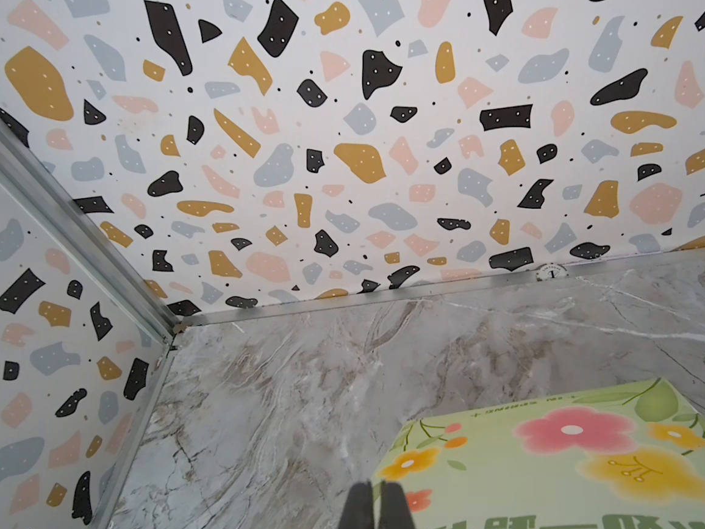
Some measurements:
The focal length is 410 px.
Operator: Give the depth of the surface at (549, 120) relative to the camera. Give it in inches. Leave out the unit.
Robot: 16.3
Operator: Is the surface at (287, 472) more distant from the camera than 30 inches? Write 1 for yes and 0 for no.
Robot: 0
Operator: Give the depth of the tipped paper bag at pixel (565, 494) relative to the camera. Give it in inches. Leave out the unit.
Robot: 7.1
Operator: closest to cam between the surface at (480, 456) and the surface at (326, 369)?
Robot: surface at (480, 456)
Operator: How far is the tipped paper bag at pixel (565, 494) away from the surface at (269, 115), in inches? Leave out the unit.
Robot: 15.6
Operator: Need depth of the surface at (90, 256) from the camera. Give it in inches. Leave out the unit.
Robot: 21.7
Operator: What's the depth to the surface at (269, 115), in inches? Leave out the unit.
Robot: 17.1
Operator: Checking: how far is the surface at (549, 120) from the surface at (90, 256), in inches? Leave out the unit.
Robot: 22.4
